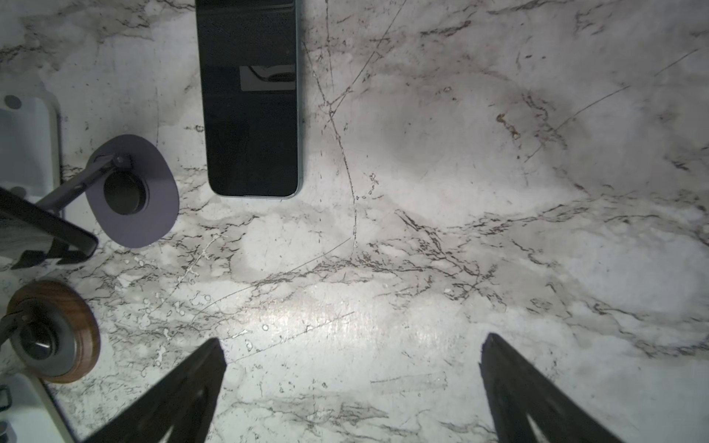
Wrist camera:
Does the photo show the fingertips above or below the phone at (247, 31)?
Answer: Below
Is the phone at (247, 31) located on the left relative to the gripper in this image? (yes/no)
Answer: Yes
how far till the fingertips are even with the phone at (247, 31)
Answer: 0.135 meters
